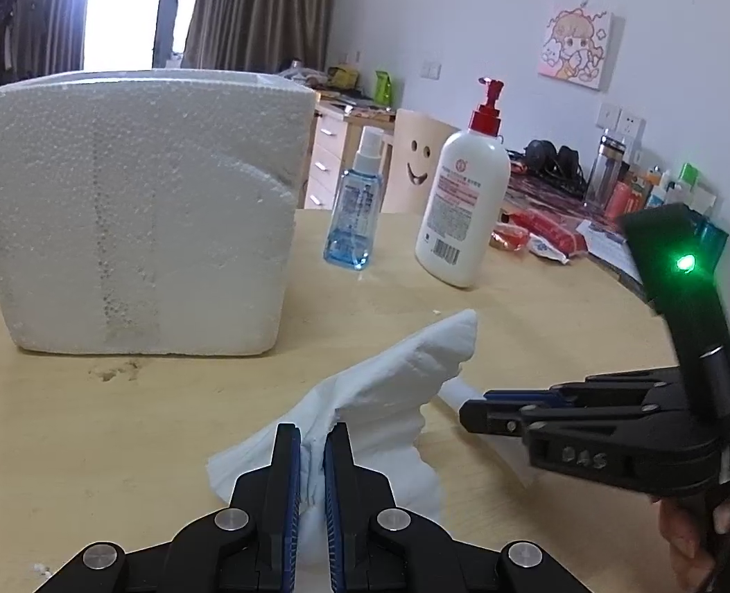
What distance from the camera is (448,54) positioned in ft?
5.984

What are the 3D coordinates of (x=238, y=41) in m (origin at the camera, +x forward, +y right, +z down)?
(2.864, -0.934, -2.057)

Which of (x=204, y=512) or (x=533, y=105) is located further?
(x=533, y=105)

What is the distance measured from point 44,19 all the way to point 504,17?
312.2 centimetres

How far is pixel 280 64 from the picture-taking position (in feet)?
10.218

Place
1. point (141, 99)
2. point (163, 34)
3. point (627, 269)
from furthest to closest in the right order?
point (163, 34)
point (627, 269)
point (141, 99)

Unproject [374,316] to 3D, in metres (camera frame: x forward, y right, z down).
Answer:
(0.330, 0.008, 0.016)

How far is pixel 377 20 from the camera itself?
2383 millimetres

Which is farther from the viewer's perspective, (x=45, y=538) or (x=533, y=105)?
(x=533, y=105)

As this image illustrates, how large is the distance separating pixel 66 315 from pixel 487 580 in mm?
238

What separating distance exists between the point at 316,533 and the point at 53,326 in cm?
19.8

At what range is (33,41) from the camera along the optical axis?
203.7cm

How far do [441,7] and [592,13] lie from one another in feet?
3.159

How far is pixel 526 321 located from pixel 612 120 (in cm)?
114.6

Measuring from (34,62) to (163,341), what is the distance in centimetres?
354.0

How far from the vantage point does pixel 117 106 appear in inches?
6.05

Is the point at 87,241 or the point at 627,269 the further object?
the point at 627,269

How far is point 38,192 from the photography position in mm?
159

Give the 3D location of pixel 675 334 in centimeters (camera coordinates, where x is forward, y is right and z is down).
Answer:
(12.3, 11.2, 1.1)

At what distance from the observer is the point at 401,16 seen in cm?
214.2

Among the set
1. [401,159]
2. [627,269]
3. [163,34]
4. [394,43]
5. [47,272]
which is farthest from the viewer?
[163,34]

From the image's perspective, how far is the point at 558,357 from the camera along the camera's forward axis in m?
0.343

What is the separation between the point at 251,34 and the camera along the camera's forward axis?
113.24 inches
